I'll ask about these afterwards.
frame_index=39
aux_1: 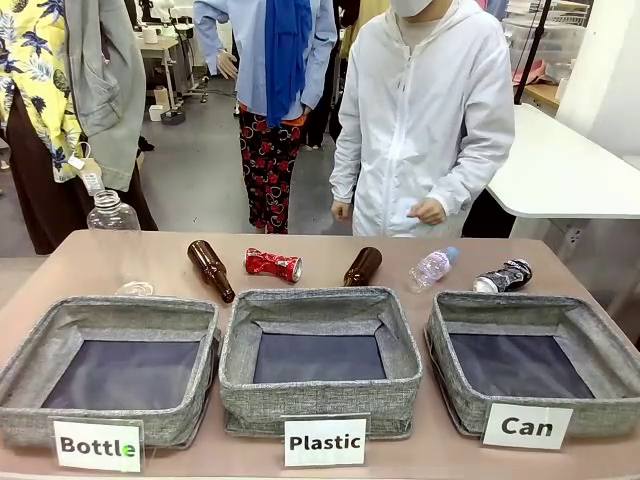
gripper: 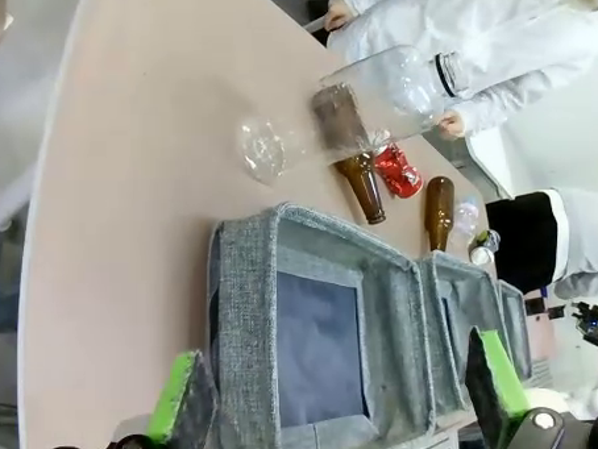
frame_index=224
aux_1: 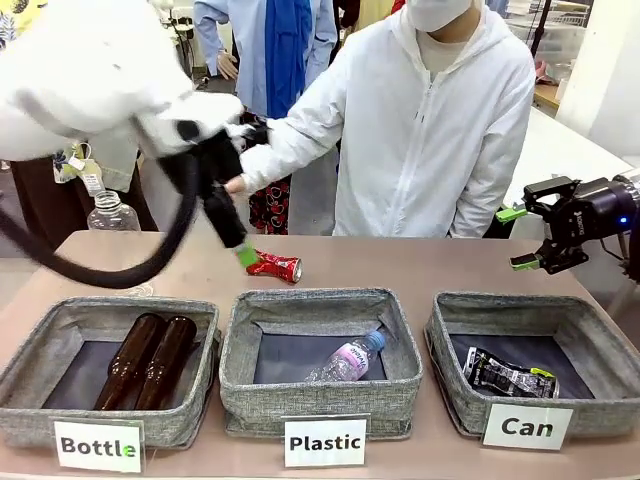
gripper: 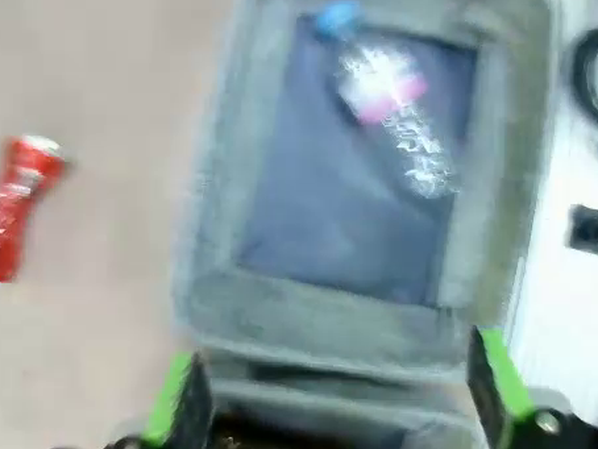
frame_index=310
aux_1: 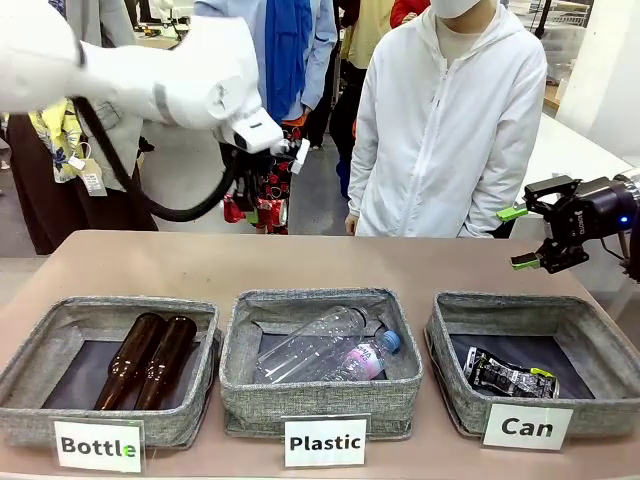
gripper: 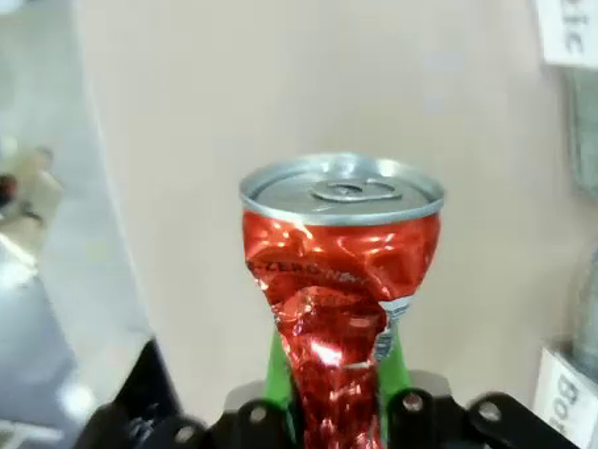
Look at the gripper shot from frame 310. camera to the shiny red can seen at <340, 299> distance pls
approx. 4.2 inches
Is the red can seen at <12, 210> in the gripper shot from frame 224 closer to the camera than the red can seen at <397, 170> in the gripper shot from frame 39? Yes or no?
yes
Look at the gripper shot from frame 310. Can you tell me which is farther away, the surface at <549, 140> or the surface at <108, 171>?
the surface at <108, 171>
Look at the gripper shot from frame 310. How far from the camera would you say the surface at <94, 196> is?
approx. 52.6 inches
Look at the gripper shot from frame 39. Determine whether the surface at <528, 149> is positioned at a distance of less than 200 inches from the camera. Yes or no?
yes
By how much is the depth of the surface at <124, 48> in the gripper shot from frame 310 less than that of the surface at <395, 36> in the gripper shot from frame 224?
3.2 inches
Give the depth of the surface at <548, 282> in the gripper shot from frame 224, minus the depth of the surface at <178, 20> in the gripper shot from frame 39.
4.0 inches
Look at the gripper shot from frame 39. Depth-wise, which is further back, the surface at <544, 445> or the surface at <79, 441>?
the surface at <79, 441>
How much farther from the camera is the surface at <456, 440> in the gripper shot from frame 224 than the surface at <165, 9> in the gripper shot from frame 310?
2.5 inches
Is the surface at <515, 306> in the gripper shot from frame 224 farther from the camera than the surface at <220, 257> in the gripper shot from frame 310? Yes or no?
no
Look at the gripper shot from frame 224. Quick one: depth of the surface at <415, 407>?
approx. 12.3 inches
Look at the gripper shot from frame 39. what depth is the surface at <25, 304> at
approx. 10.5 inches
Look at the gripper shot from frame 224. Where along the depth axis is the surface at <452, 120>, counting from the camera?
approx. 15.1 inches
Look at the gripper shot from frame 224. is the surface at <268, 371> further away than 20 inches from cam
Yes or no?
no
